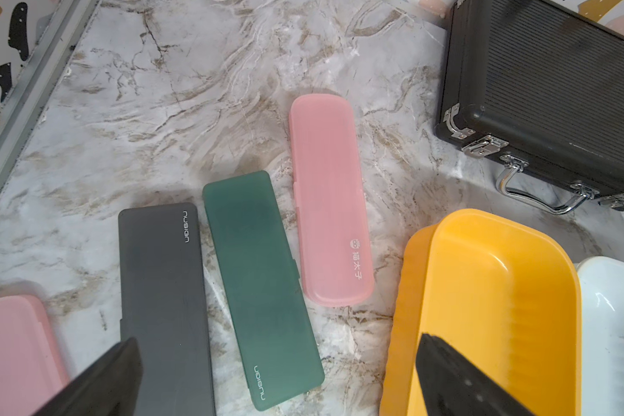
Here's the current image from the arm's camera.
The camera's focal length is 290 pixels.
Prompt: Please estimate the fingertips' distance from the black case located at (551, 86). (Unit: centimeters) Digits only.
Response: 43.3

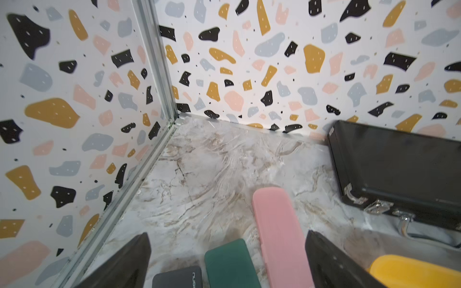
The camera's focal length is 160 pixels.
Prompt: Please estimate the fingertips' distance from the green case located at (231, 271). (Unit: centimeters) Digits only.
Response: 18.8

